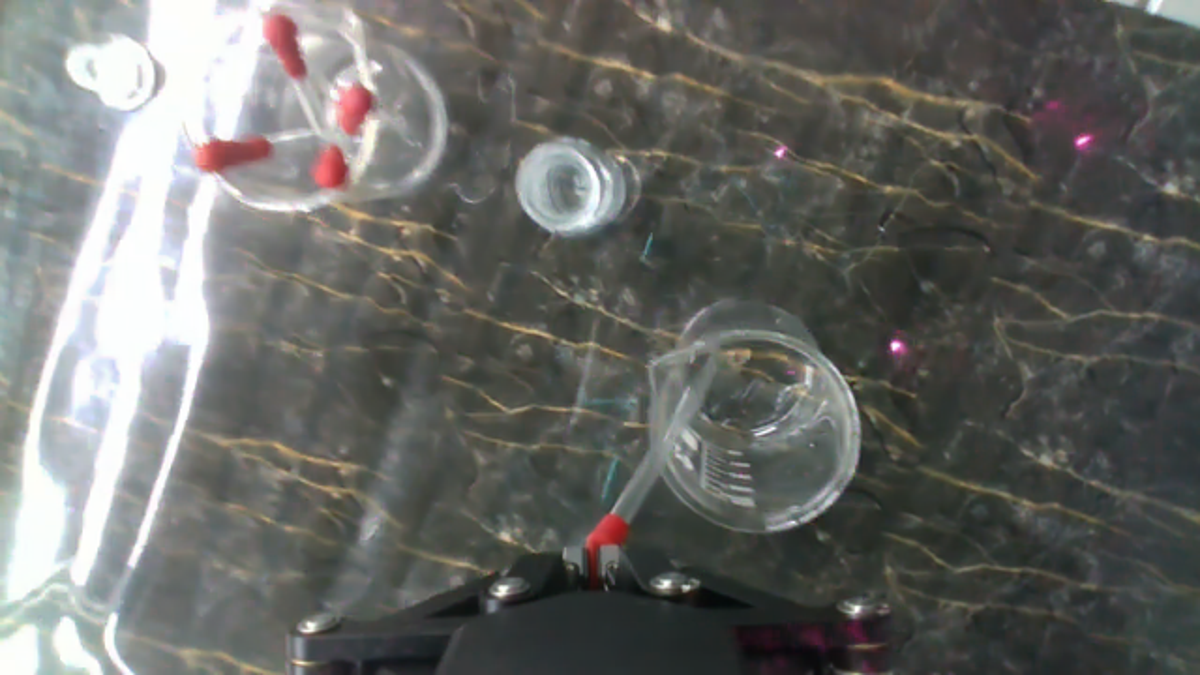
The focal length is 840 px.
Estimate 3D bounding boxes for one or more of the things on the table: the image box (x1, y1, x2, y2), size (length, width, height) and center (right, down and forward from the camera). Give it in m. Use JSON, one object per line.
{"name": "clear glass beaker", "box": [664, 302, 861, 532], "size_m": [0.091, 0.079, 0.106], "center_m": [0.078, 0.034, 0.402]}

